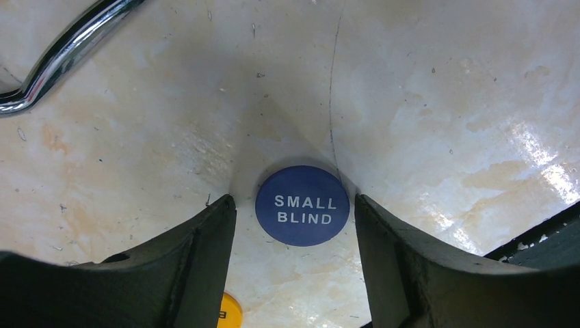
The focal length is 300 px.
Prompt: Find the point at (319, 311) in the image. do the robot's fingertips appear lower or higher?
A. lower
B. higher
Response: B. higher

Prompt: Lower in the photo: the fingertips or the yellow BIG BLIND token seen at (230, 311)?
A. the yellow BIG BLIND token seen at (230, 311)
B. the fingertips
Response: A. the yellow BIG BLIND token seen at (230, 311)

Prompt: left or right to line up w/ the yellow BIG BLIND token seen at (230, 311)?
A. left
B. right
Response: A. left

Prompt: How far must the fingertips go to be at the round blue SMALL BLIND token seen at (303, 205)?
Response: 0.5 centimetres.

